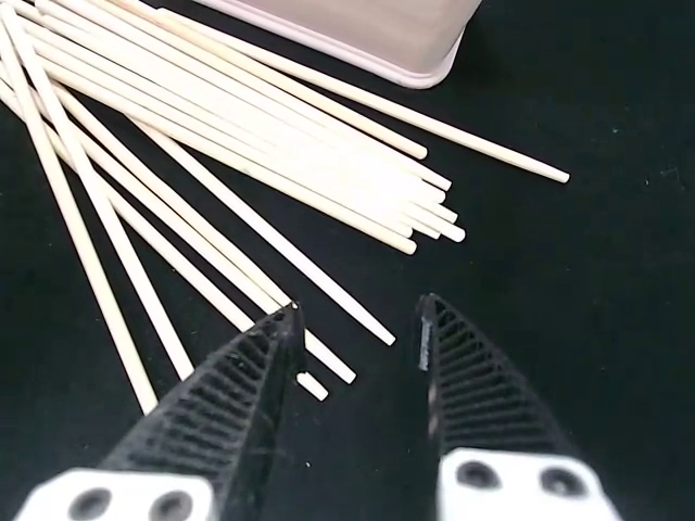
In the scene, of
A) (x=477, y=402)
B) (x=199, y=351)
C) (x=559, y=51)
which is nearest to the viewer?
(x=477, y=402)

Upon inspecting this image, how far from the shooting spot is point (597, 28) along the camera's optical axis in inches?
9.40

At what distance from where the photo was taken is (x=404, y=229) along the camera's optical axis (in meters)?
0.204

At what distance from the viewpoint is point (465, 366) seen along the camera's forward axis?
4.29 inches

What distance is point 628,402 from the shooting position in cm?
20.1

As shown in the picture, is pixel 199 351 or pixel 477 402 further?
pixel 199 351

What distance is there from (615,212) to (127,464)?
216 millimetres

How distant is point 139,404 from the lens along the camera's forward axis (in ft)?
0.587

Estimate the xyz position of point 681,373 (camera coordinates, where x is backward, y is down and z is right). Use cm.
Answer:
(-20.6, 5.0, 14.2)

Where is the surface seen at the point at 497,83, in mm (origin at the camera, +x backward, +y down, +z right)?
(-226, -78, 71)

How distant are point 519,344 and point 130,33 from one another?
20.5cm

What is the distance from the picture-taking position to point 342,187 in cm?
20.3

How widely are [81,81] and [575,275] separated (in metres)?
0.217

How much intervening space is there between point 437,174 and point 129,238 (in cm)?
12.8

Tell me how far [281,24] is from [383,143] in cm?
6.9

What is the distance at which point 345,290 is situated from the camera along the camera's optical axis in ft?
0.647

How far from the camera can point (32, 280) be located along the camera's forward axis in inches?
7.24

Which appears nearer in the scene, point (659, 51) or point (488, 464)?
point (488, 464)

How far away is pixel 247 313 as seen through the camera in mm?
190

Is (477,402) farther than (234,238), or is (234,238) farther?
(234,238)

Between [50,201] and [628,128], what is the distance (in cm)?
25.0

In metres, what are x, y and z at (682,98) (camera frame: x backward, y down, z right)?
(-0.236, -0.075, 0.163)

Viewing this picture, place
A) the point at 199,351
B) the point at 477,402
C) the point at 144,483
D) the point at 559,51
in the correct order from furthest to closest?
the point at 559,51 > the point at 199,351 > the point at 477,402 > the point at 144,483
